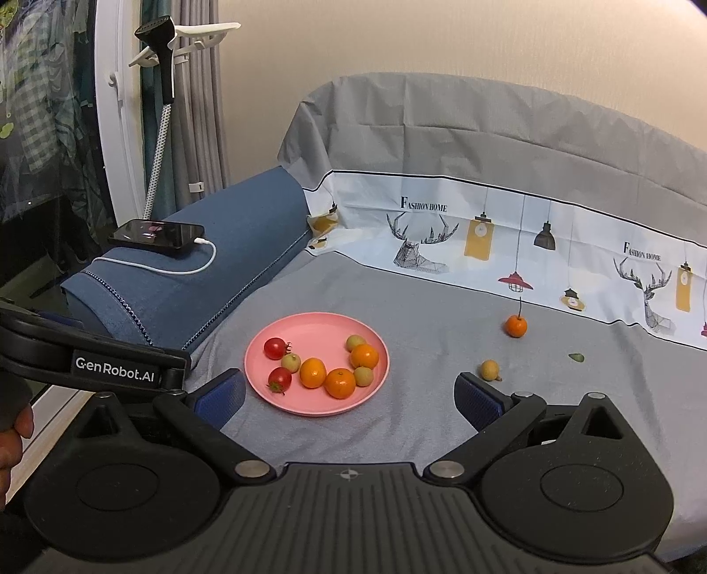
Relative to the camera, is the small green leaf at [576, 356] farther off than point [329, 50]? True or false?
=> False
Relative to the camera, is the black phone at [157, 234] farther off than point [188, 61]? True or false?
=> False
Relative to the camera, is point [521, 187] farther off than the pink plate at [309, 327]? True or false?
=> True
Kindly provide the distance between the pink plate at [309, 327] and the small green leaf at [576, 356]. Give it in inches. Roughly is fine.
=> Close to 18 in.
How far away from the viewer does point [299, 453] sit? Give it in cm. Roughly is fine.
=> Its depth is about 34 cm.
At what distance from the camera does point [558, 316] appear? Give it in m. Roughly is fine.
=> It's 0.55 m away.
